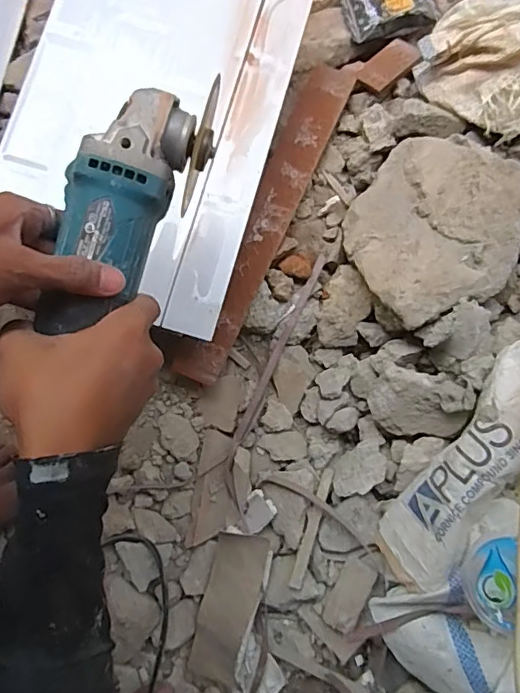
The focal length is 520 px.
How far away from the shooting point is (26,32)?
2.062 feet

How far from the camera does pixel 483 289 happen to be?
0.50 metres

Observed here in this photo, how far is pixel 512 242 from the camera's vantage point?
19.90 inches

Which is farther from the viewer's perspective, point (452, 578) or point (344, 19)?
point (344, 19)

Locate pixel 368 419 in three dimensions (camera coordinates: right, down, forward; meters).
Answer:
(0.118, 0.079, 0.559)

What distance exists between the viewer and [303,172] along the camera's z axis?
59.5 cm

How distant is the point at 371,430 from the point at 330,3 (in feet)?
1.80

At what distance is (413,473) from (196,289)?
0.909ft

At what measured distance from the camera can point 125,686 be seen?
55.4cm

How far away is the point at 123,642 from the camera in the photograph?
54.3 cm

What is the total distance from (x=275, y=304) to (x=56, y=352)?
298 mm

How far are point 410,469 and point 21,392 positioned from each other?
364 millimetres

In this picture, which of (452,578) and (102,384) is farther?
(452,578)

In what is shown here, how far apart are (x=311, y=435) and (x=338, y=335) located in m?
0.11

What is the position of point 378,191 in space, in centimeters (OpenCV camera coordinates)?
(13.1, -17.0, 57.5)

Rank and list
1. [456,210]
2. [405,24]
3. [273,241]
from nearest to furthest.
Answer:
[456,210], [273,241], [405,24]

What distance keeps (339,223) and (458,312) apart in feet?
0.60

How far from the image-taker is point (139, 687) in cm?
54.8

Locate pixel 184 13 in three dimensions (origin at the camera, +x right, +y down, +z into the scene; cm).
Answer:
(-7.7, -34.1, 54.1)

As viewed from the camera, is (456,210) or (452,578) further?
(456,210)

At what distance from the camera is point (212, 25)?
1.765ft

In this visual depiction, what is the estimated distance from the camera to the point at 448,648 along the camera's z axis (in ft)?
1.52

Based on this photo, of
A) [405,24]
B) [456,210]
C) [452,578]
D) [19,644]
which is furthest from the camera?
[405,24]
